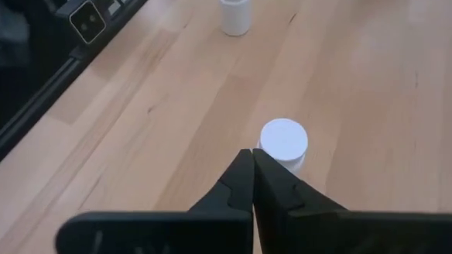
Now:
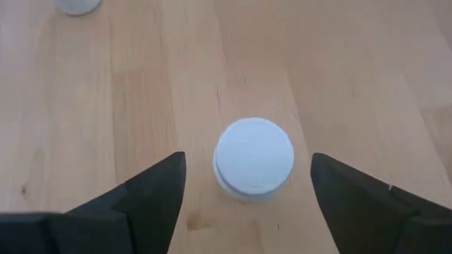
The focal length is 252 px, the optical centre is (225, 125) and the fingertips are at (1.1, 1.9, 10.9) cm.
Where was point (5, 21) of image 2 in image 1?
[190, 23]
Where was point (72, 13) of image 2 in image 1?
[226, 33]
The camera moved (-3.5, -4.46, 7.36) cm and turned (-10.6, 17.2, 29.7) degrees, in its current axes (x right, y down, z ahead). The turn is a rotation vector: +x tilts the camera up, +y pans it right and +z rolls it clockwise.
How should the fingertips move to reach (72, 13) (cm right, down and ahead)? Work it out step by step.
In image 1: (226, 33)
Lens distortion: small, but there's too little parallax to triangulate reliably
Depth ≈ 21.4 cm
Right of the camera ≈ -13.2 cm
Down from the camera ≈ -9.7 cm
From the fingertips = (right, down, depth) - fingertips = (-13.2, -9.7, 21.4) - (1.1, 1.9, 10.9) = (-14.3, -11.6, 10.5) cm
Between the fingers? no
